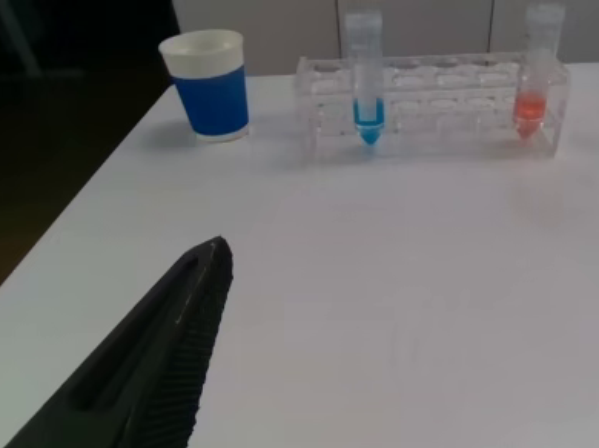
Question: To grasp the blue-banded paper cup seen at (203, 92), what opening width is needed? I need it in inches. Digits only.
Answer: 2.5

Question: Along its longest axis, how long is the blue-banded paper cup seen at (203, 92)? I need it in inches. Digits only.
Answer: 4.1

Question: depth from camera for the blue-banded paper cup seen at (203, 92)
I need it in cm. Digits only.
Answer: 46.6

